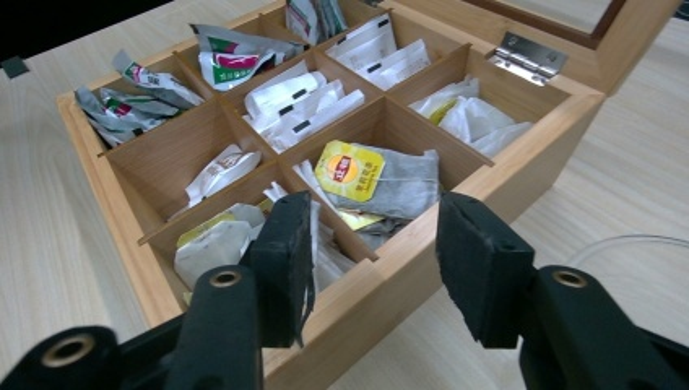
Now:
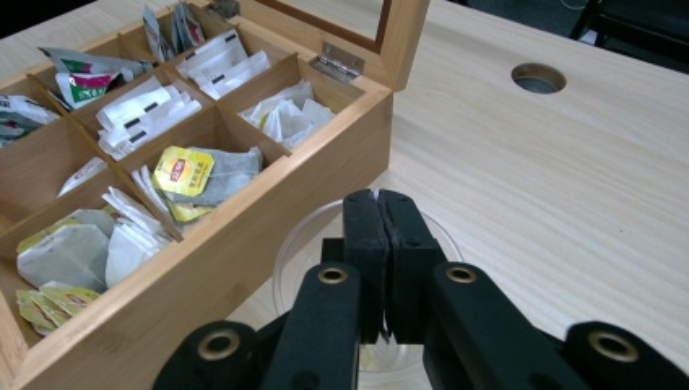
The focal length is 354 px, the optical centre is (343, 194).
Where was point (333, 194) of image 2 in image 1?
[511, 214]
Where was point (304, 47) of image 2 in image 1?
[477, 38]
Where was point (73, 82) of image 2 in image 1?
[217, 62]
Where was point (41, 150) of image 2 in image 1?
[188, 132]
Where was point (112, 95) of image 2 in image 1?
[262, 78]
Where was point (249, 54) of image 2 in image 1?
[399, 42]
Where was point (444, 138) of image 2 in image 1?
[619, 157]
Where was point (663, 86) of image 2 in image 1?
out of view
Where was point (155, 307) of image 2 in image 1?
[336, 337]
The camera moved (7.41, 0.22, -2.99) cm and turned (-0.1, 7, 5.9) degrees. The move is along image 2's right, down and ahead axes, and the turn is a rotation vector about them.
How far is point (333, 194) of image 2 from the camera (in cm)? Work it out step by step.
In image 1: (511, 214)
Lens distortion: small
Corrected for the turn = (511, 214) rotated by (0.1, -7, -5.9) degrees = (462, 198)
Disparity in x = 462 − 333 = 129 px
Pixels from centre = 462 − 343 = 119 px
Depth = (focal length × move right − pixels from centre × move ahead) ÷ disparity = (354 × 7.41 − 119 × (-2.99)) ÷ 129 = (2623.14 − (-355.81)) ÷ 129 = 2978.95 ÷ 129 = 23.1 cm
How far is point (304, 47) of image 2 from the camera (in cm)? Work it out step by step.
In image 1: (477, 38)
Lens distortion: small
Corrected for the turn = (477, 38) rotated by (0.1, -7, -5.9) degrees = (414, 32)
Disparity in x = 414 − 304 = 110 px
Pixels from centre = 414 − 343 = 71 px
Depth = (focal length × move right − pixels from centre × move ahead) ÷ disparity = (354 × 7.41 − 71 × (-2.99)) ÷ 110 = (2623.14 − (-212.29)) ÷ 110 = 2835.43 ÷ 110 = 25.8 cm
